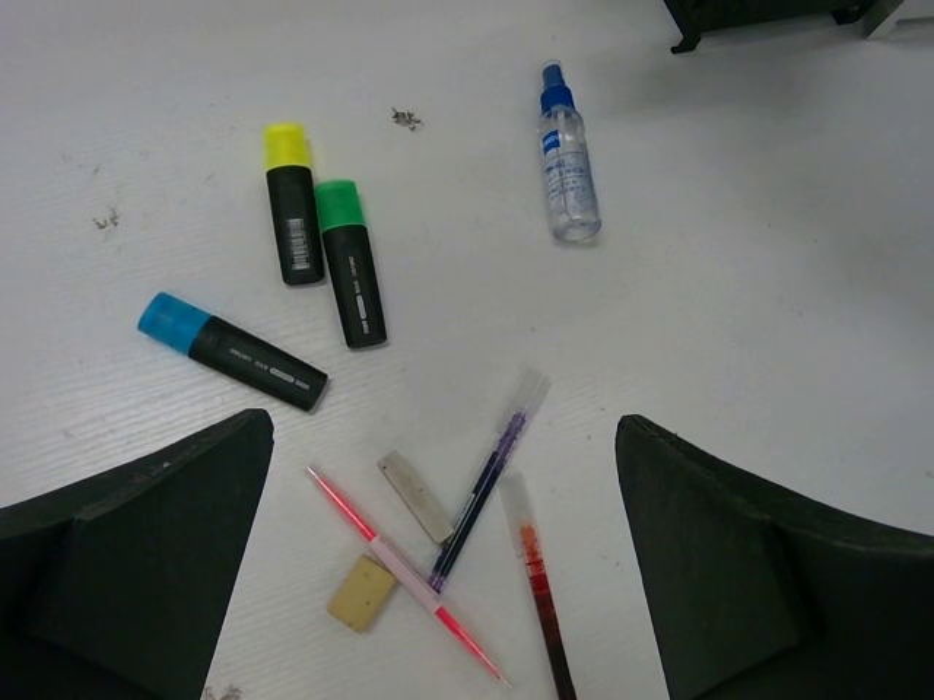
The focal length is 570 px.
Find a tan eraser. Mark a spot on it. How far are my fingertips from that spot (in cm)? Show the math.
Where the fingertips would meet: pixel (440, 423), depth ≈ 14.9 cm
Tan eraser: pixel (368, 584), depth ≈ 29.0 cm
Ahead = object depth - fingertip depth = 29.0 - 14.9 = 14.1 cm
Right of the fingertips ≈ -4.2 cm
Down from the fingertips ≈ 9.8 cm
Total distance = √(ahead² + right² + down²) = √(14.1² + (-4.2)² + 9.8²) = 17.7 cm
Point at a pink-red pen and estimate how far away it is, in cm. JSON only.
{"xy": [381, 547], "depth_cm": 29.5}
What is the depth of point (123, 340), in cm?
31.8
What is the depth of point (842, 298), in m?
0.400
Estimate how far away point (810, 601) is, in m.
0.067
